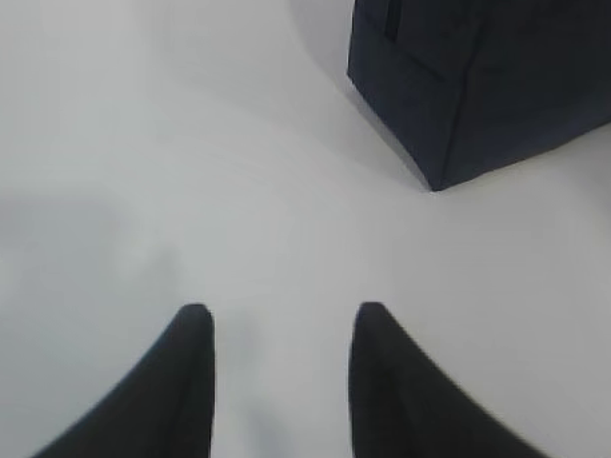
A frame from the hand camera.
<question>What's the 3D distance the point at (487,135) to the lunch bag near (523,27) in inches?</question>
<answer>Estimated: 3.0 inches.</answer>
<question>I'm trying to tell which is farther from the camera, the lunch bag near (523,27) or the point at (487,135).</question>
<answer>The point at (487,135), it's more distant.</answer>
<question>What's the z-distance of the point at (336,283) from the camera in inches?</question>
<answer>I'd estimate 15.2 inches.</answer>
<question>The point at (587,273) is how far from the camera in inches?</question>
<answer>It's about 15.6 inches away.</answer>
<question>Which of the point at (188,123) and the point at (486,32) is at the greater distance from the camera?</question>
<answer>The point at (188,123) sits farther back.</answer>
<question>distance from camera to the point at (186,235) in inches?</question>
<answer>Estimated at 15.7 inches.</answer>
